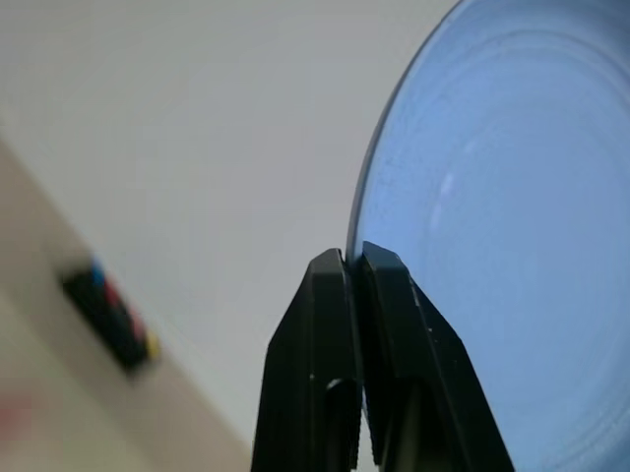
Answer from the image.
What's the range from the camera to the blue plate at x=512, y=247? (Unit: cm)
13.4 centimeters, roughly.
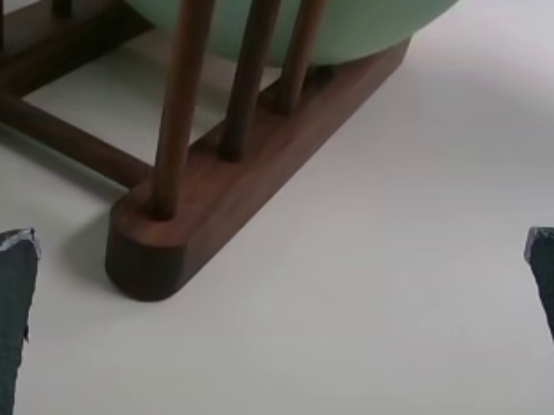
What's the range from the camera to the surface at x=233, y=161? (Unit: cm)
21.4 centimeters, roughly.
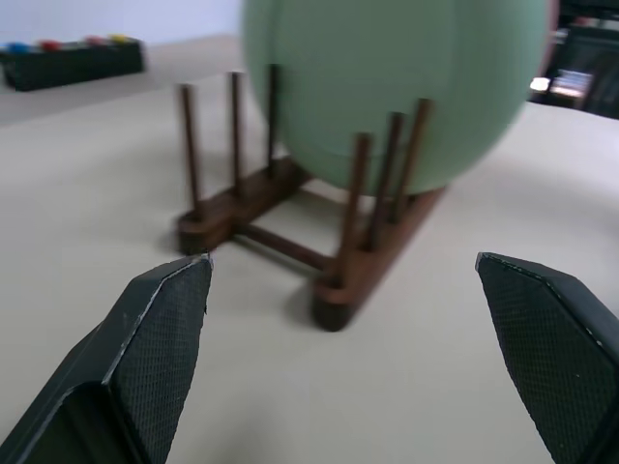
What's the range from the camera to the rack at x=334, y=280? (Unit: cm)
18.8 centimeters, roughly.
